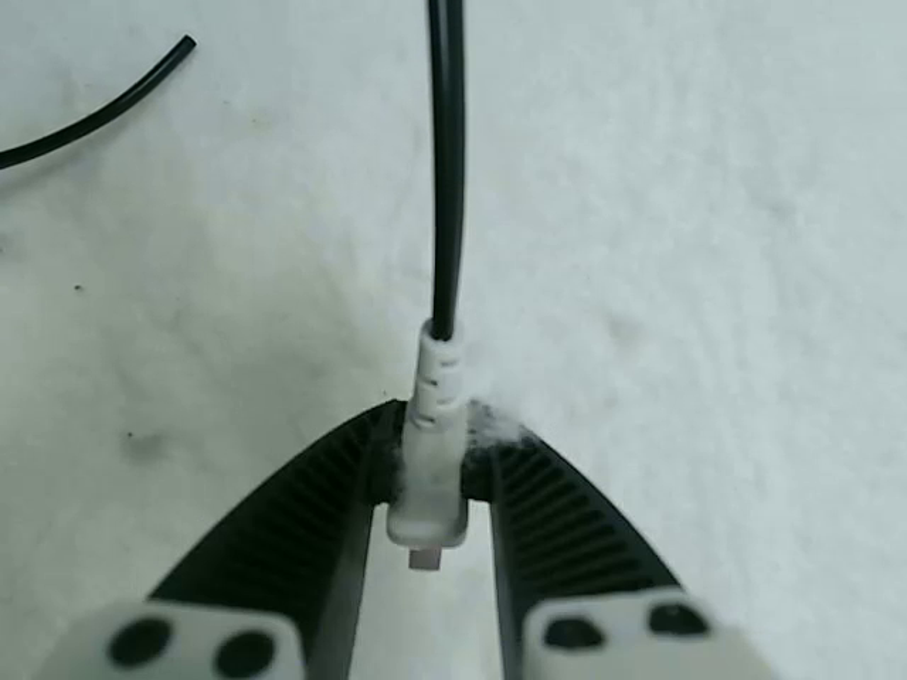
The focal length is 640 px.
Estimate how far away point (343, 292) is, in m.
0.166
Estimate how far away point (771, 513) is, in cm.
16.0
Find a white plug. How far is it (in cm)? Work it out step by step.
Pixel: (430, 510)
Edge pixels: (403, 433), (466, 444)
Size in the image = sqrt((466 - 403)**2 + (444 - 433)**2) = 64 px
Actual size ~ 1.2 cm
Depth = focal length * actual size / size in the image = 640 * 1.2 / 64 = 12.0 cm
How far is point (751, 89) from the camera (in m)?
0.167
